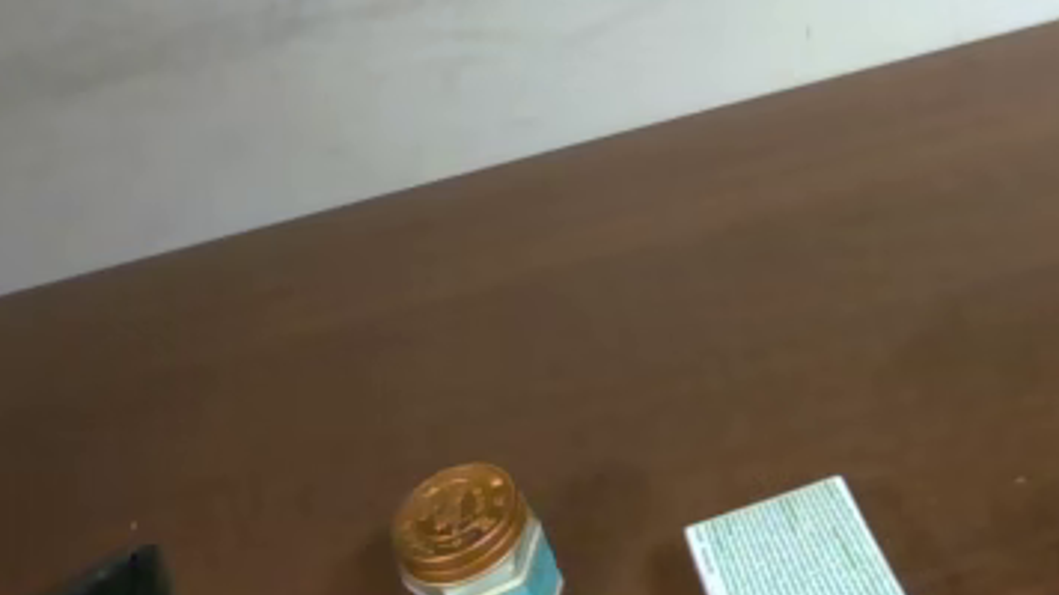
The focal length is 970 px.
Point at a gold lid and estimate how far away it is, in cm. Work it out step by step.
Position in the image: (462, 510)
Opposite edges: (399, 552), (519, 493)
Apparent size = √((519 - 399)² + (552 - 493)²) = 134 px
Physical size ≈ 3.8 cm
Distance from the camera = focal length × physical size / apparent size = 970 × 3.8 / 134 = 27.5 cm
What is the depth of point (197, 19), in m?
0.562
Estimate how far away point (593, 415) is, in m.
0.394
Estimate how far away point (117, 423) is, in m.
0.476
